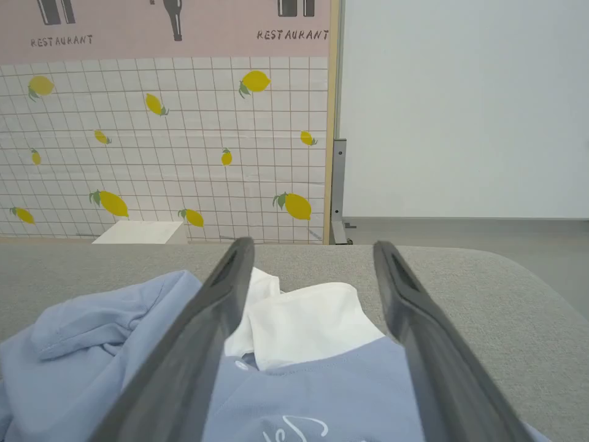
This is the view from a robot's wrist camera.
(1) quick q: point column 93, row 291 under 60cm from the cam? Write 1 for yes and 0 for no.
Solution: 1
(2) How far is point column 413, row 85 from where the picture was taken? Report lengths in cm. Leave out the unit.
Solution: 89.5
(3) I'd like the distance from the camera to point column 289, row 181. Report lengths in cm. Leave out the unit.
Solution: 87.3
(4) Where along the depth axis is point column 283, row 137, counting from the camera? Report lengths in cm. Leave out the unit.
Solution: 81.5
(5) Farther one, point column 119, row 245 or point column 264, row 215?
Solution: point column 264, row 215
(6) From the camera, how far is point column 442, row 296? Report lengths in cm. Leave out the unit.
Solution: 35.3
